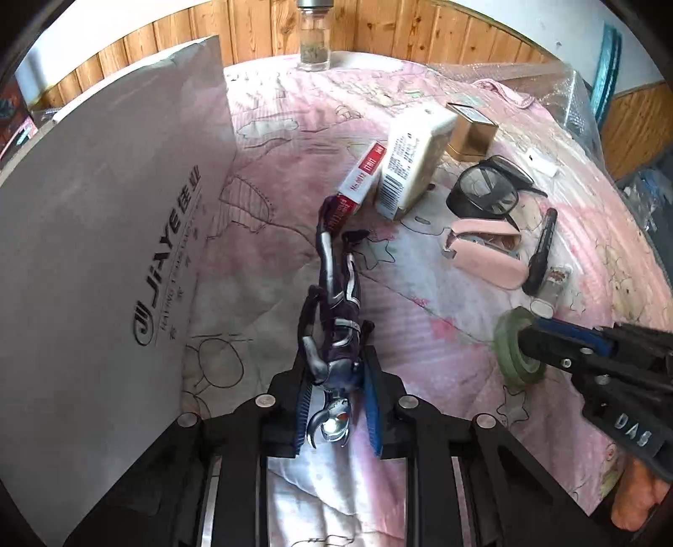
additional distance pixel column 525, row 222 beyond the red-and-white box at column 363, row 172: 1.7 inches.
more remote of pixel column 269, row 99 and the tape roll at column 512, row 349: Pixel column 269, row 99.
line length pixel column 250, row 161 to the red-and-white box at column 363, row 172: 4.8 inches.
front-most of pixel column 225, row 469, pixel column 518, row 299: Pixel column 225, row 469.
pixel column 348, row 376 observed depth: 4.0 inches.
pixel column 250, row 161 depth: 8.1 inches.
